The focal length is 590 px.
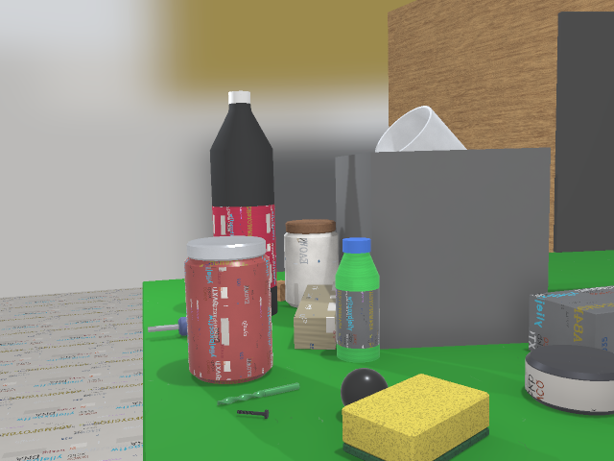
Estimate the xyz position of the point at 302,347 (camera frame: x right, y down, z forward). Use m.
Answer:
(-0.005, 0.133, 0.670)

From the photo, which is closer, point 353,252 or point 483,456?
point 483,456

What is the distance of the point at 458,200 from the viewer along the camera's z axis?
2.150 ft

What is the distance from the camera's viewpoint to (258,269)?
22.25 inches

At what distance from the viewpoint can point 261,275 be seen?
0.569 metres

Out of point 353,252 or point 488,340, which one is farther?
point 488,340

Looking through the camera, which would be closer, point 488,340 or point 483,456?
point 483,456

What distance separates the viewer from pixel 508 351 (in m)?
0.651

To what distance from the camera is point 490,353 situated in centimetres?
64.3

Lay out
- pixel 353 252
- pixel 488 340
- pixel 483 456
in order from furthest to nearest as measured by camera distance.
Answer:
pixel 488 340 → pixel 353 252 → pixel 483 456

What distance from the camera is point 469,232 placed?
0.660 m

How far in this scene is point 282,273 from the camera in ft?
3.787

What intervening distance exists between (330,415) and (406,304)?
0.677 ft

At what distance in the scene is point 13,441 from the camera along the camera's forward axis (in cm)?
216.6

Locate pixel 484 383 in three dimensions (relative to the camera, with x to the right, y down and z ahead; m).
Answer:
(0.166, 0.143, 0.557)

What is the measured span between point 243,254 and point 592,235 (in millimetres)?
551

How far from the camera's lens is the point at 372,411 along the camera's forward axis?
418mm

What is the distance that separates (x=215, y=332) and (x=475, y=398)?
0.243 meters

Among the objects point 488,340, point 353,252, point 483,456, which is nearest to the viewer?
point 483,456

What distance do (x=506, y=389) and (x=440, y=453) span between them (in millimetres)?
164

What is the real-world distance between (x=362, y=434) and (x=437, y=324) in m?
0.280

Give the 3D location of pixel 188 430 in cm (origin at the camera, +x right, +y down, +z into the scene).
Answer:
(-9.5, 16.0, 46.7)

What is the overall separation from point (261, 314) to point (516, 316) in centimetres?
30.0
